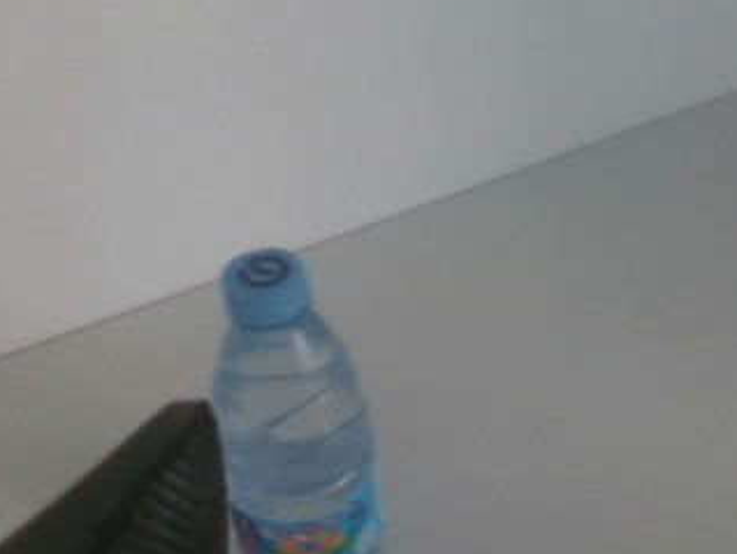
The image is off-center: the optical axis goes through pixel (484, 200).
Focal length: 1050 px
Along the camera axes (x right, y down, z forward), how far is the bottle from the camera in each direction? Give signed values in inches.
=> (-2.9, 3.1, 15.9)
